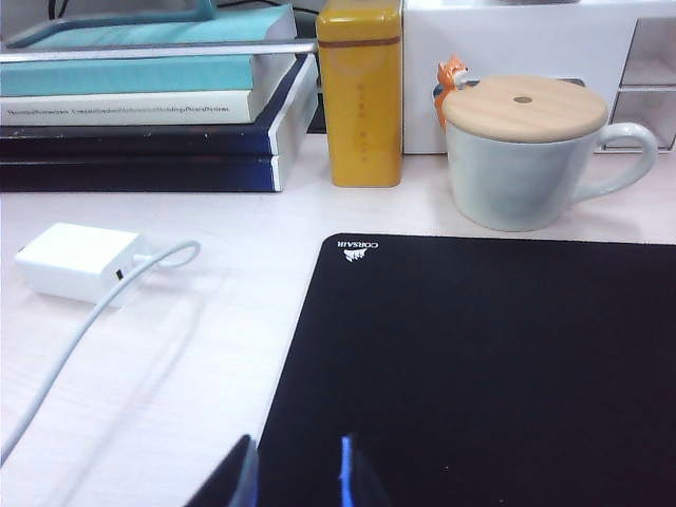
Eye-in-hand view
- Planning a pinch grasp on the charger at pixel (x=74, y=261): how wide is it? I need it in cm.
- roughly 4.9 cm
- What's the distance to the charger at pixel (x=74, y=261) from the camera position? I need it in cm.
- roughly 29.5 cm
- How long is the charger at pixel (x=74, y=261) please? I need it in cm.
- roughly 7.1 cm
